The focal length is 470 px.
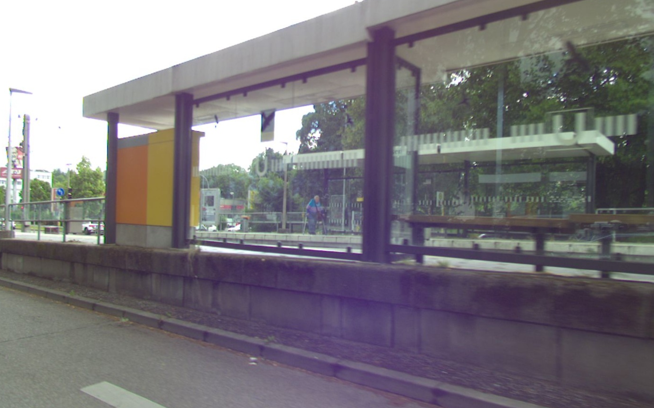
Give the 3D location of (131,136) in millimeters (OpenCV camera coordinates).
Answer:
(-3444, -1162, 8197)

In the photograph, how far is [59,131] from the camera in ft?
94.2

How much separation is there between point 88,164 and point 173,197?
58818mm

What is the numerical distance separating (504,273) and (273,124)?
10.9 ft

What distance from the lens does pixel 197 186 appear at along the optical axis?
762 cm

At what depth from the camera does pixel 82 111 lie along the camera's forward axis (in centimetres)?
898

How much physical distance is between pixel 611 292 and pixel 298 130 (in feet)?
131

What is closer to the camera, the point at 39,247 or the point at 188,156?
the point at 188,156

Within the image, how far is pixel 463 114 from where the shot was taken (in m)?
26.4

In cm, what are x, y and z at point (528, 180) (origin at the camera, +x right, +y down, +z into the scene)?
(169, -19, 404)

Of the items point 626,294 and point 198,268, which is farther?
point 198,268

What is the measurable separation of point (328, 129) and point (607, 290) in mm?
36425

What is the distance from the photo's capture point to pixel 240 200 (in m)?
6.57

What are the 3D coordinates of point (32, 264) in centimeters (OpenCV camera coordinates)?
(-689, 137, 1070)

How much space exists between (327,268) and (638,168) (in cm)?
2476

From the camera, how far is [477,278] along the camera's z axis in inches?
156

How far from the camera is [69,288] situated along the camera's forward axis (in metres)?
9.07

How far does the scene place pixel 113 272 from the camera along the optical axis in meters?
8.19

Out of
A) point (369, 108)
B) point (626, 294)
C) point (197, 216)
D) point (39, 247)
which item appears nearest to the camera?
point (626, 294)

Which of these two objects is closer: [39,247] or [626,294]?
[626,294]

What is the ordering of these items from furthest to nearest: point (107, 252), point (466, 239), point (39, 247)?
point (466, 239) > point (39, 247) > point (107, 252)

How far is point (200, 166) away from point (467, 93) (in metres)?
4.02

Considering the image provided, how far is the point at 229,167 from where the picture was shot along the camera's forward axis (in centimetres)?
648
